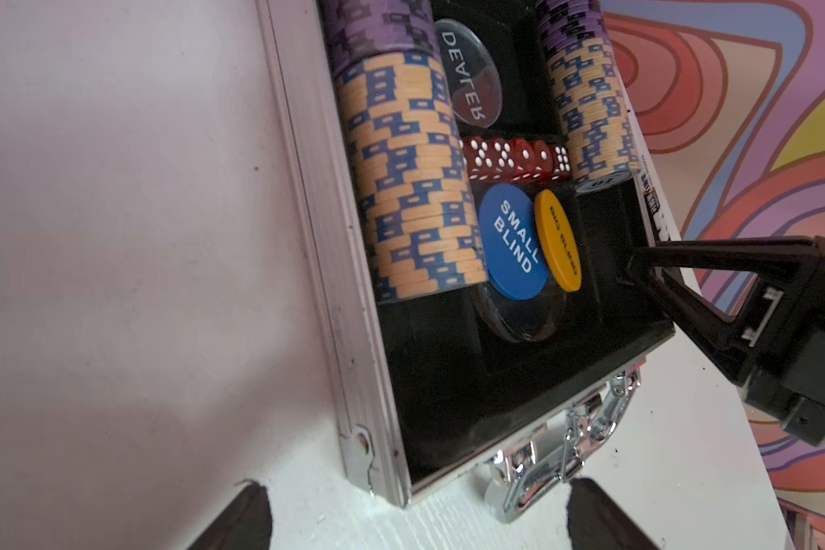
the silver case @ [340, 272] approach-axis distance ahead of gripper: 1.7 in.
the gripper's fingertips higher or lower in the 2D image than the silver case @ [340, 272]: Lower.
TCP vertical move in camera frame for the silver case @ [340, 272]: Up.
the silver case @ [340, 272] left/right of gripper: Left.
